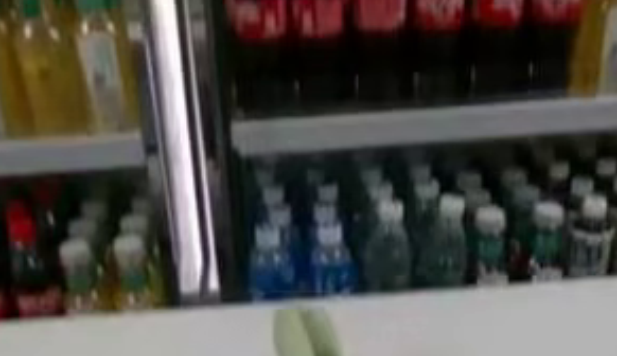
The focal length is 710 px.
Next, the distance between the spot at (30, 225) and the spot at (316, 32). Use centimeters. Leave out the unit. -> 43.0
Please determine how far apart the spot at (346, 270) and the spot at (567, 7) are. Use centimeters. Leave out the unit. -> 41.2
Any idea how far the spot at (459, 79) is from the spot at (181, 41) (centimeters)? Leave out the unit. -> 35.7
